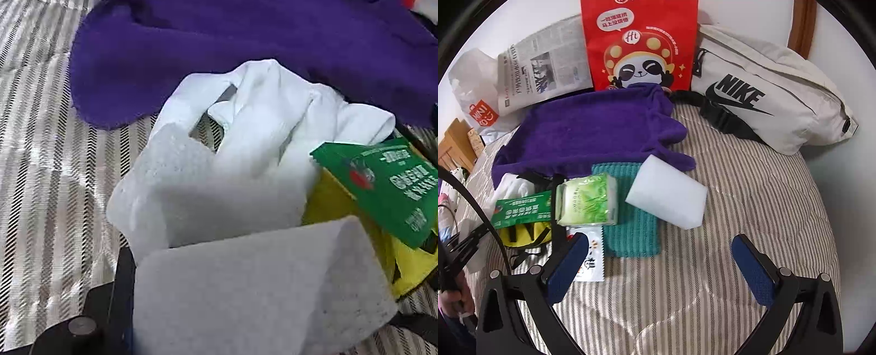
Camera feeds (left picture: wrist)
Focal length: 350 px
Looking at this photo, what's the depth of the spot at <236, 304>?
A. 2 in B. 3 in
B
Looking at this photo, what's the depth of the white cloth at <254, 319>?
A. 4 in B. 3 in C. 6 in
B
Looking at this photo, what's the depth of the spot at <411, 122>?
A. 10 in B. 24 in C. 15 in
A
Looking at this photo, what's the depth of the spot at <183, 197>?
A. 4 in B. 8 in
A
Looking at this photo, what's the depth of the spot at <90, 235>?
A. 9 in B. 3 in C. 5 in D. 18 in
C
